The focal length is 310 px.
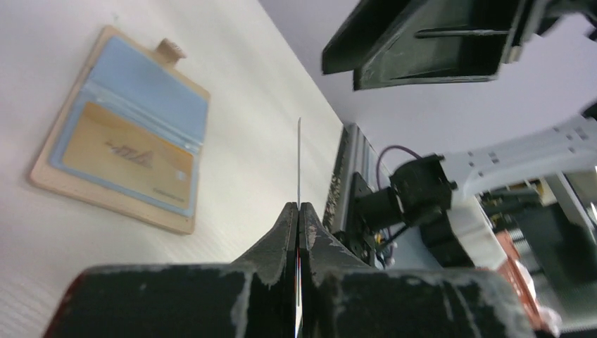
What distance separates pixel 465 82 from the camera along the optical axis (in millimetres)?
167

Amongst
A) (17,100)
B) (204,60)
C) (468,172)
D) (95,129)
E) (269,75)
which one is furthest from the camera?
(269,75)

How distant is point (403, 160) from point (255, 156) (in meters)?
0.515

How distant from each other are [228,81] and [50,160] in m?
0.230

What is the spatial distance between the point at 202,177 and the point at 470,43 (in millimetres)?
224

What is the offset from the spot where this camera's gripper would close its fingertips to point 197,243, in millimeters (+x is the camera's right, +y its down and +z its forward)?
(-81, 39, 88)

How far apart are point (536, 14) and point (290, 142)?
319 millimetres

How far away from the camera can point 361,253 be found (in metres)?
0.444

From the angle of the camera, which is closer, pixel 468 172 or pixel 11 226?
pixel 11 226

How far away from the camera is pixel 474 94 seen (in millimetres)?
644

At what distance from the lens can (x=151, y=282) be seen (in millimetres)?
32

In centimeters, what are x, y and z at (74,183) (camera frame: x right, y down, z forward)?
(-14.0, 0.8, 18.5)

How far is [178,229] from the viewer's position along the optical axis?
227 millimetres

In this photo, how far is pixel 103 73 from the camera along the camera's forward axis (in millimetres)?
235

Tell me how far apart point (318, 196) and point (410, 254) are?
0.343 m

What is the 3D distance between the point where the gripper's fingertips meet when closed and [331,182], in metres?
0.349

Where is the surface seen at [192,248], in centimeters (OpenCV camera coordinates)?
(-8.5, 6.0, 23.1)

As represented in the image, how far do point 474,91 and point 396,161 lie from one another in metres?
0.234

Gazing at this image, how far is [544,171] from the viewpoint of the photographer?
0.396 metres

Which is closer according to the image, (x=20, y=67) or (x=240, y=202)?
(x=20, y=67)

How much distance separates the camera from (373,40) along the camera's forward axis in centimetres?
17.5

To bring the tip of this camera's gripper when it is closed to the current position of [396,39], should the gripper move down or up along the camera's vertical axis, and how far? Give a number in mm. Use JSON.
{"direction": "up", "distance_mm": 80}

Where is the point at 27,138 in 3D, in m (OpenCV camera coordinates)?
(-0.161, -0.018, 0.175)

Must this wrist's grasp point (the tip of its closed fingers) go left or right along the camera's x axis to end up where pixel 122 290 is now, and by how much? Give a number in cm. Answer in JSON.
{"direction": "left", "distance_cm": 1.7}

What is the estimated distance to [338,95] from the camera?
708mm

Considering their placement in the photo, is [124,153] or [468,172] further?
[468,172]

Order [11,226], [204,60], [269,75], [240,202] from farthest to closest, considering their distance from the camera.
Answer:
[269,75] → [204,60] → [240,202] → [11,226]
